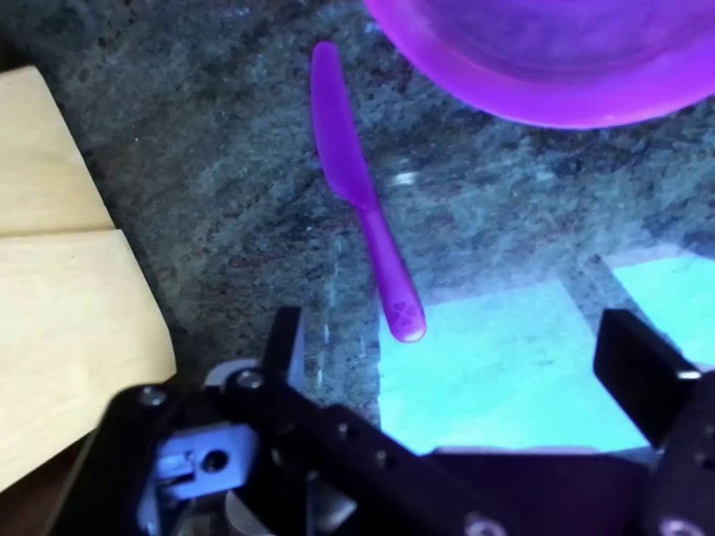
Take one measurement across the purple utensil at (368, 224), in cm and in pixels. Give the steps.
Physical size ~ 16.8 cm
Edge pixels: (312, 53), (406, 341)
Size in the image = sqrt((406 - 312)**2 + (341 - 53)**2) = 303 px
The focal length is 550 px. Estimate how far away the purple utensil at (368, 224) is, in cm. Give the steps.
Distance from the camera = focal length * physical size / size in the image = 550 * 16.8 / 303 = 30.5 cm
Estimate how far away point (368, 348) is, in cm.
33.8
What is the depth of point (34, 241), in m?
0.23
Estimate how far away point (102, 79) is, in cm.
26.5
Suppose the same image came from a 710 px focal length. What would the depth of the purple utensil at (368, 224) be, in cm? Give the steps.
Distance from the camera = focal length * physical size / size in the image = 710 * 16.8 / 303 = 39.4 cm
